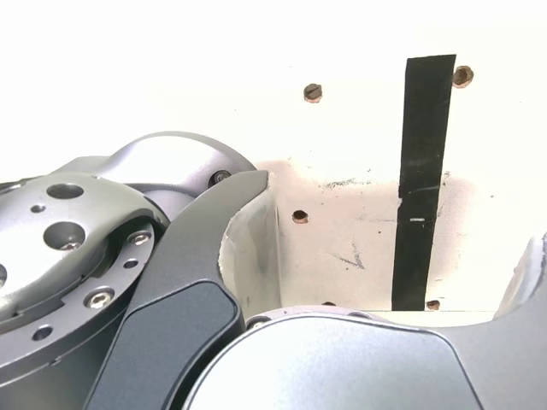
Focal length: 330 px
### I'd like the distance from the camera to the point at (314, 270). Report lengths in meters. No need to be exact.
0.21 meters

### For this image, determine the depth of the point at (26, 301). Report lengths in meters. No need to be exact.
0.08 meters

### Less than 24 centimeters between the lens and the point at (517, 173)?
yes

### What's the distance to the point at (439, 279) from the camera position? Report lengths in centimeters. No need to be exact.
20 centimeters

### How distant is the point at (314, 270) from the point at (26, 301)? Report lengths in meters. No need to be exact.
0.15 meters

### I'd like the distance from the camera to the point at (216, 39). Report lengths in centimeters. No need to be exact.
15 centimeters

